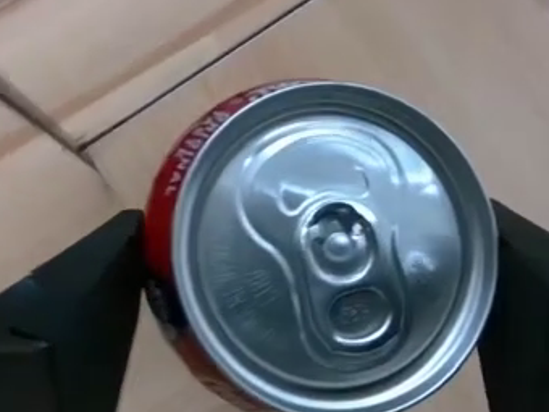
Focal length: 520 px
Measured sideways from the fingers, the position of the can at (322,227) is 0.6 centimeters right.
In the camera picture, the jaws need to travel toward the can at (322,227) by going up.
